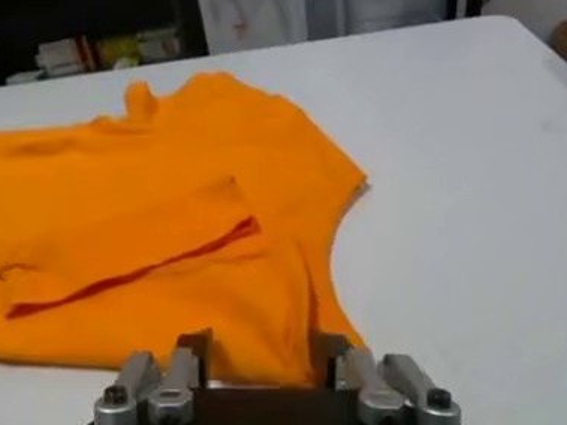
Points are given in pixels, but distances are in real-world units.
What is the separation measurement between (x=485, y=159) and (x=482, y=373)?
0.584 feet

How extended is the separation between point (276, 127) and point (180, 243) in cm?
15.9

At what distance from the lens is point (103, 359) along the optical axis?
0.242m

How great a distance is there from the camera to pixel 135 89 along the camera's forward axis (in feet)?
1.607

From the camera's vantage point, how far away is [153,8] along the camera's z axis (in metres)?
1.730

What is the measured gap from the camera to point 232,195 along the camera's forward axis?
1.107ft

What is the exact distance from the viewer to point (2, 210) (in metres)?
0.383

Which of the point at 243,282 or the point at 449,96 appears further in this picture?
the point at 449,96

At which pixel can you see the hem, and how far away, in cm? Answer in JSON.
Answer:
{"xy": [270, 323], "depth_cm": 25.9}

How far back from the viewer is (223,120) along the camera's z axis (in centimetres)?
45.4

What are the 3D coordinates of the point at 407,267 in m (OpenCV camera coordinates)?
(0.067, 0.030, 0.279)

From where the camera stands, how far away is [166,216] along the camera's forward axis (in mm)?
330

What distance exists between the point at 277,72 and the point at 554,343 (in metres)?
0.399

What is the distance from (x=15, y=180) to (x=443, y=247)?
358 millimetres

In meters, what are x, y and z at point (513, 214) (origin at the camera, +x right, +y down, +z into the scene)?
(0.134, 0.002, 0.303)

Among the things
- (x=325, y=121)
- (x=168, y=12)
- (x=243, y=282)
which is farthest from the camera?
(x=168, y=12)

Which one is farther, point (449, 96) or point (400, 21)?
point (400, 21)

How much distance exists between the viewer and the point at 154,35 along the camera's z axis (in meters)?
1.681
